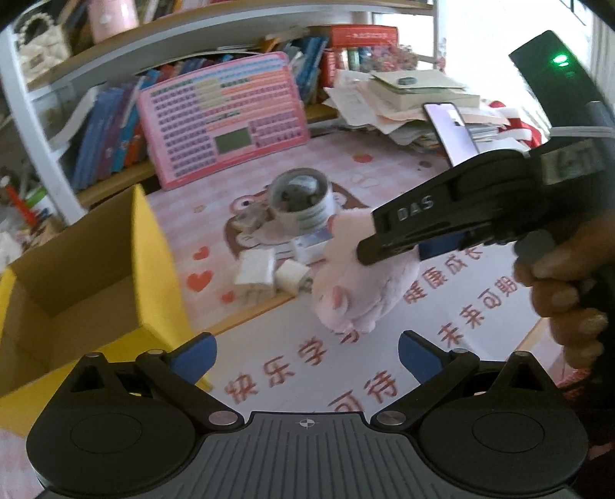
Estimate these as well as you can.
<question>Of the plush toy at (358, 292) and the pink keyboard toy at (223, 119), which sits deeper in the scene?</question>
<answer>That's the pink keyboard toy.</answer>
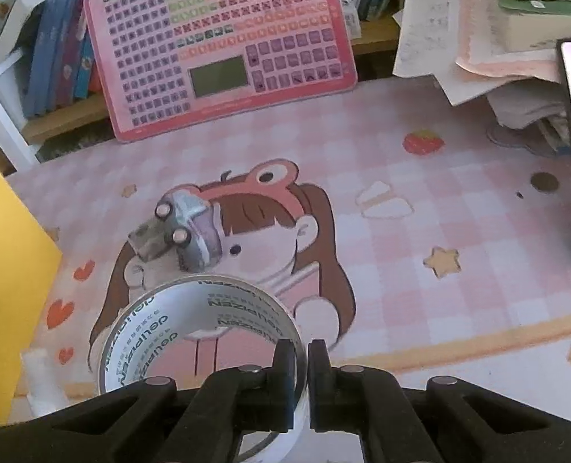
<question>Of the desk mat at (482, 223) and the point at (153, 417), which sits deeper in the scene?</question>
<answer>That's the desk mat at (482, 223).</answer>
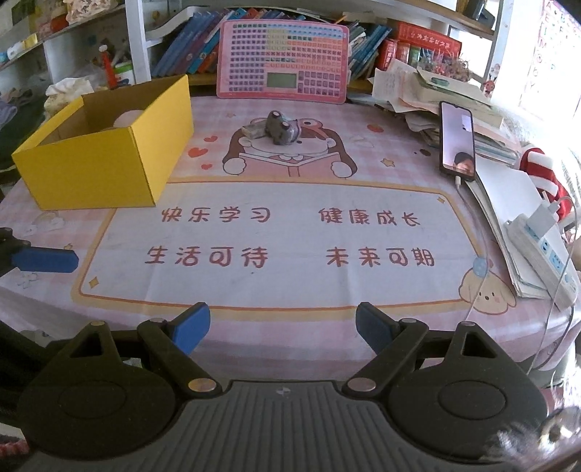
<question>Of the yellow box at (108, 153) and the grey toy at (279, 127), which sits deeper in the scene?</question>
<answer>That's the grey toy.</answer>
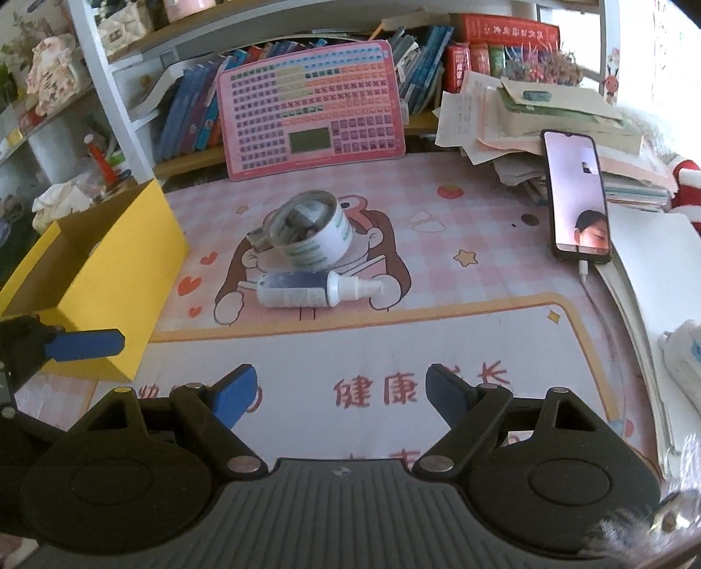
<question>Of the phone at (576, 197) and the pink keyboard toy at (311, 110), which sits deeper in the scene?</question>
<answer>That's the pink keyboard toy.</answer>
